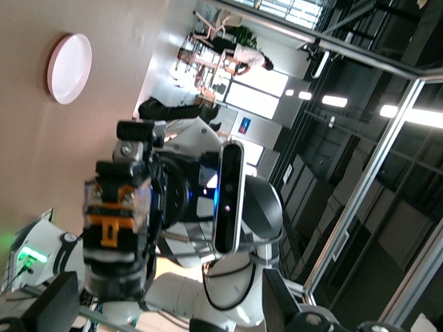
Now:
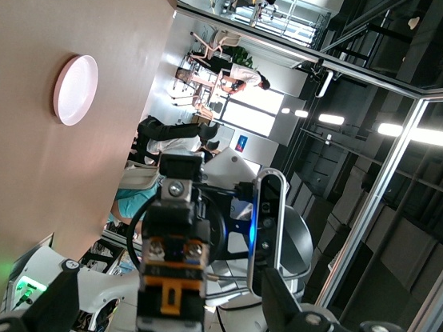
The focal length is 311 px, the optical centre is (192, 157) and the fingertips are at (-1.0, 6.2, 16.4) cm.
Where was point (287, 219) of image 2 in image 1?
[255, 188]
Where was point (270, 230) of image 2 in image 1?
[232, 194]
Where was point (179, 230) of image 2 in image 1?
[121, 180]
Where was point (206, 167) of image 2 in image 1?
[179, 138]
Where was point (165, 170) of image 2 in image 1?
[121, 135]
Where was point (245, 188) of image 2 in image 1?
[211, 157]
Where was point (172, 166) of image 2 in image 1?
[127, 131]
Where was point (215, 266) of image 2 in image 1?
[191, 231]
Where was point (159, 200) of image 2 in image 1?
[113, 159]
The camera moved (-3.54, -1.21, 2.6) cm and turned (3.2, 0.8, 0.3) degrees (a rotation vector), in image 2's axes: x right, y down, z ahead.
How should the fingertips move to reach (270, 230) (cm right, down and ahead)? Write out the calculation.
In image 1: (232, 194)
Lens distortion: small
Without the rotation = (232, 194) rotated by (-3.2, -0.8, -0.3) degrees = (228, 211)
Shift in x = 228 - 270 = -42 px
Pixels from centre = 228 - 192 = 36 px
Depth = (focal length * move right - pixels from centre * move ahead) / shift = (311 * (-3.54) - 36 * 2.6) / (-42) = (-1100.94 - 93.6) / (-42) = -1194.54 / (-42) = 28.4 cm
Right of the camera = (x - centre x) * depth / focal length = (270 - 192) * 28.4 / 311 = 7.1 cm
Down from the camera = (y - centre y) * depth / focal length = (230 - 157) * 28.4 / 311 = 6.7 cm
From the fingertips = (right, down, depth) - fingertips = (7.1, 6.7, 28.4) - (-1.0, 6.2, 16.4) = (8.1, 0.5, 12.0) cm
Between the fingers? no
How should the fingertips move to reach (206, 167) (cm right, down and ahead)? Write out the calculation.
In image 1: (179, 138)
Lens distortion: small
Without the rotation = (179, 138) rotated by (-3.2, -0.8, -0.3) degrees = (175, 155)
Shift in x = 175 - 206 = -31 px
Pixels from centre = 175 - 192 = -17 px
Depth = (focal length * move right - pixels from centre * move ahead) / shift = (311 * (-3.54) - (-17) * 2.6) / (-31) = (-1100.94 - (-44.2)) / (-31) = -1056.74 / (-31) = 34.1 cm
Right of the camera = (x - centre x) * depth / focal length = (206 - 192) * 34.1 / 311 = 1.5 cm
Down from the camera = (y - centre y) * depth / focal length = (167 - 157) * 34.1 / 311 = 1.1 cm
From the fingertips = (right, down, depth) - fingertips = (1.5, 1.1, 34.1) - (-1.0, 6.2, 16.4) = (2.5, -5.1, 17.7) cm
Between the fingers? no
